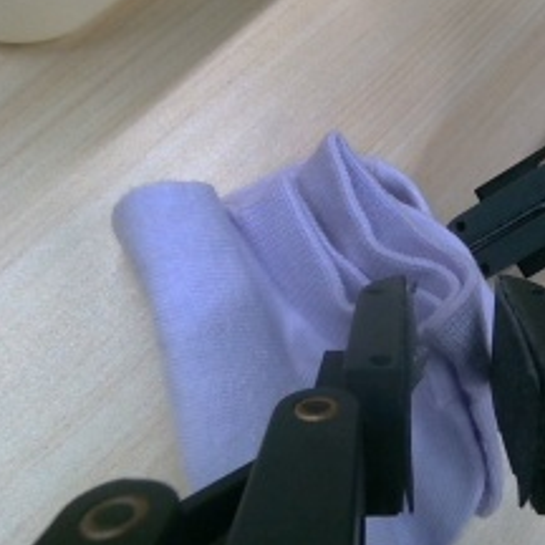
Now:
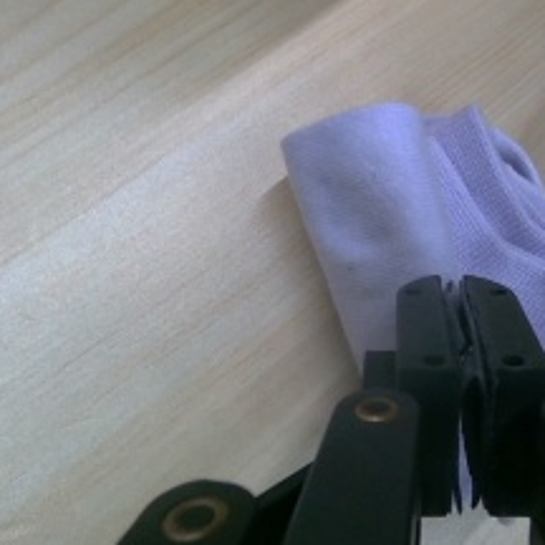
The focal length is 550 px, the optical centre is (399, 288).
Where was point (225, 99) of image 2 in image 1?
[91, 177]
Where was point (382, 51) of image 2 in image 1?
[259, 100]
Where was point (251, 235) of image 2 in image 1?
[133, 313]
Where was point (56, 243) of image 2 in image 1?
out of view
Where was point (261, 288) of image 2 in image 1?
[149, 367]
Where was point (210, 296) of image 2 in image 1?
[94, 383]
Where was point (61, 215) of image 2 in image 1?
out of view
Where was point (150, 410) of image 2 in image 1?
[38, 513]
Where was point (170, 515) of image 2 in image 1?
on the gripper
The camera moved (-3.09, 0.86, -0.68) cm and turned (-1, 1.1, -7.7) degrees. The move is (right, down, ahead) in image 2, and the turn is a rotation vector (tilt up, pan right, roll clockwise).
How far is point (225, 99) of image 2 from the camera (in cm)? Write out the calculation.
Match in image 1: (91, 177)
Lens distortion: small
With the camera's turn undone = (91, 177) rotated by (1, -1.1, 7.7) degrees = (94, 124)
Shift in x = 94 - 225 = -131 px
Pixels from centre = 94 - 399 = -305 px
Depth = (focal length * move right - pixels from centre * move ahead) / shift = (550 * (-3.09) - (-305) * (-0.68)) / (-131) = (-1699.5 - 207.4) / (-131) = -1906.9 / (-131) = 14.6 cm
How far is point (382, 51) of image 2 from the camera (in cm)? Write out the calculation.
Match in image 1: (259, 100)
Lens distortion: small
With the camera's turn undone = (259, 100) rotated by (1, -1.1, 7.7) degrees = (274, 70)
Shift in x = 274 - 382 = -108 px
Pixels from centre = 274 - 399 = -125 px
Depth = (focal length * move right - pixels from centre * move ahead) / shift = (550 * (-3.09) - (-125) * (-0.68)) / (-108) = (-1699.5 - 85) / (-108) = -1784.5 / (-108) = 16.5 cm
